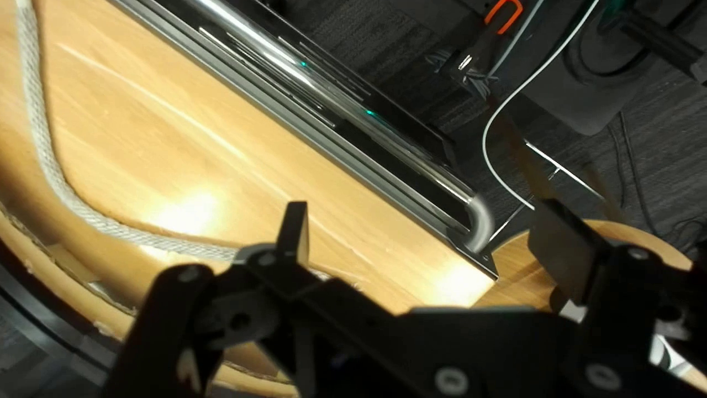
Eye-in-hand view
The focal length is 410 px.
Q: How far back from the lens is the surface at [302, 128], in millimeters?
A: I'd say 445 mm.
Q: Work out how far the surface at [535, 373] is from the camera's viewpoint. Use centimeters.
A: Roughly 7.8 cm from the viewpoint.
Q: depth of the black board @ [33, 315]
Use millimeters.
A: 499 mm from the camera.
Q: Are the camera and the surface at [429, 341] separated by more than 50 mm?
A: Yes
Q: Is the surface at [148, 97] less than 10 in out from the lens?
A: No
